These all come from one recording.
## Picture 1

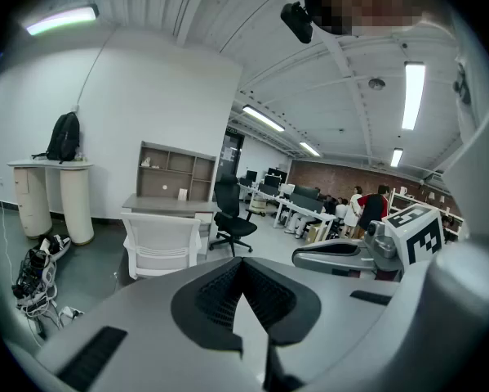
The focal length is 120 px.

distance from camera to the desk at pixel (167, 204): 3.8 feet
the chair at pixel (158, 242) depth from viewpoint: 2.2 feet
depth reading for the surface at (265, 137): 15.9 feet
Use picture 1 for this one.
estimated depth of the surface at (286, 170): 19.1 feet
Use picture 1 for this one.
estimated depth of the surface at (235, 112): 9.9 feet
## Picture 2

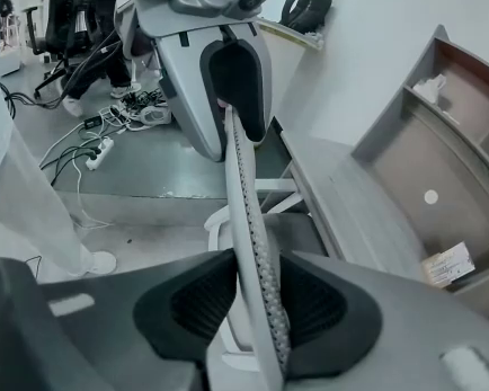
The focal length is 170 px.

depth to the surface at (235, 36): 0.3 feet
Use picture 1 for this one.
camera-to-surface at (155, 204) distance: 3.6 feet
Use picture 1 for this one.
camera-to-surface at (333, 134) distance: 9.8 feet
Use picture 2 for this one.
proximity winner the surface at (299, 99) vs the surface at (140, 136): The surface at (140, 136)
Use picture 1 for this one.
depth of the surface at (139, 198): 3.6 feet
